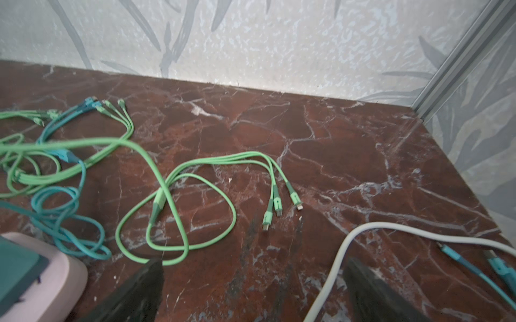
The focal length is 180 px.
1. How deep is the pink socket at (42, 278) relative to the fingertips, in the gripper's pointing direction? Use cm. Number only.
3.0
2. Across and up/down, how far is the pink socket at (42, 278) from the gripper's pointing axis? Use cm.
left: 16.6, then down: 5.6
